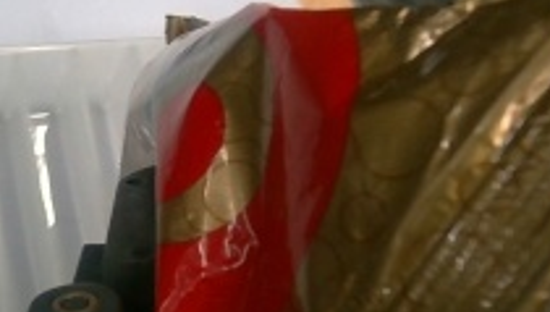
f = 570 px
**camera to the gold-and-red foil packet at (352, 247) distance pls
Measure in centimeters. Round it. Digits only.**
6

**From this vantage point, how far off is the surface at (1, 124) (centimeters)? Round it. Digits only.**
26

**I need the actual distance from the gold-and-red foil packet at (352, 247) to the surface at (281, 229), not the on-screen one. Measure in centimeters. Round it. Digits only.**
1

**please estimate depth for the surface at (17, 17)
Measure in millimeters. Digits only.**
284

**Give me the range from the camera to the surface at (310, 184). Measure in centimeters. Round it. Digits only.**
6

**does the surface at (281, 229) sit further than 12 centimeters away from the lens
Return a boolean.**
False

